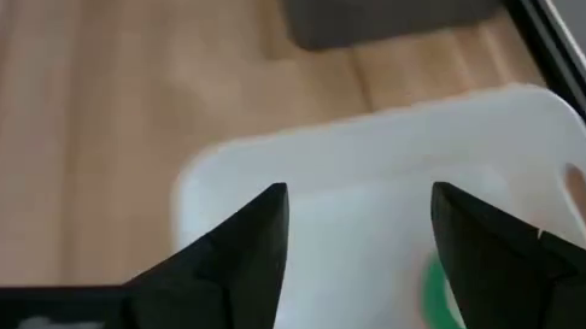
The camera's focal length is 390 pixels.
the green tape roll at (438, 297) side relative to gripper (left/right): right
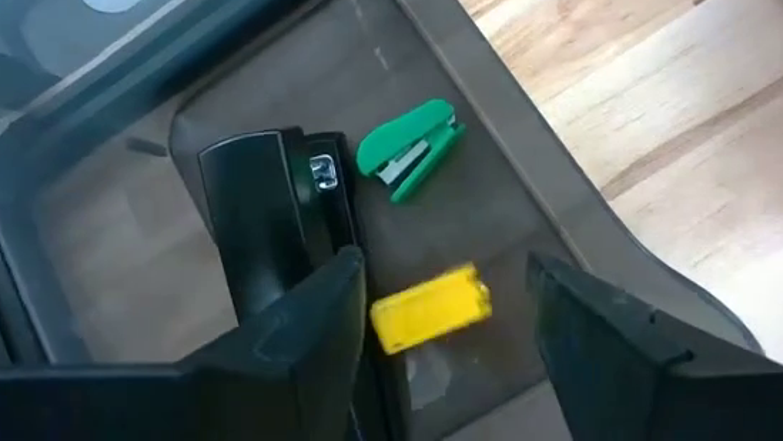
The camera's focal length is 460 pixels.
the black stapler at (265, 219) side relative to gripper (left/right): left
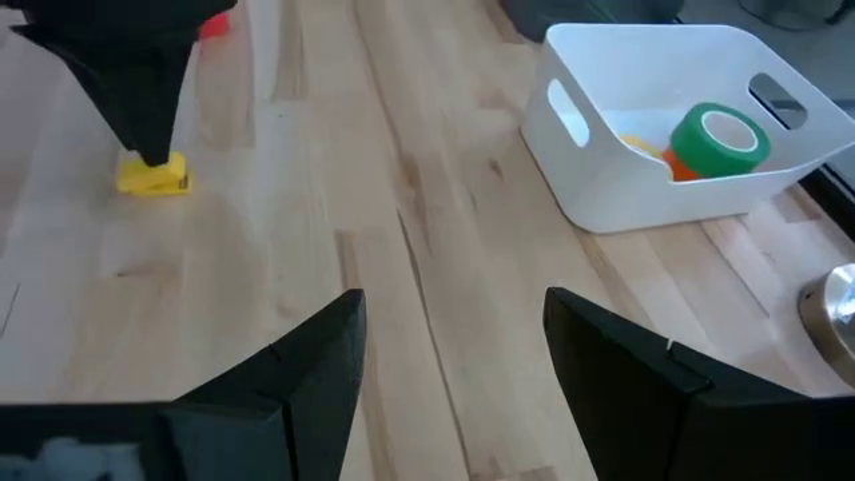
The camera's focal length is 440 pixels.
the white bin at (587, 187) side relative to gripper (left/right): right
